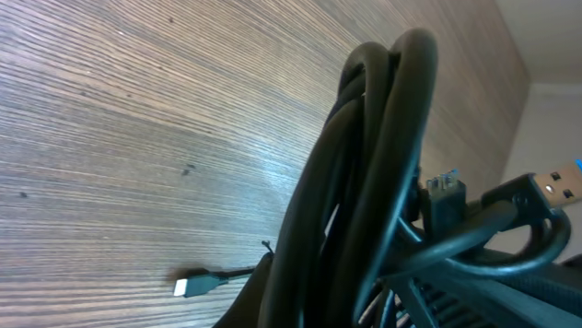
Need depth of the spot at pixel (301,290) from the camera.
[A] 3 centimetres
[B] 4 centimetres
[C] 6 centimetres
[C] 6 centimetres
Please report the distance between the lens and the spot at pixel (110,248).
[A] 45 centimetres
[B] 93 centimetres
[C] 10 centimetres
[D] 22 centimetres
[D] 22 centimetres
i need the depth for the spot at pixel (178,226)
[A] 25 centimetres
[B] 14 centimetres
[A] 25 centimetres
Check if the spot at pixel (567,73) is closer to camera than the spot at pixel (28,214).
[A] Yes
[B] No
[B] No
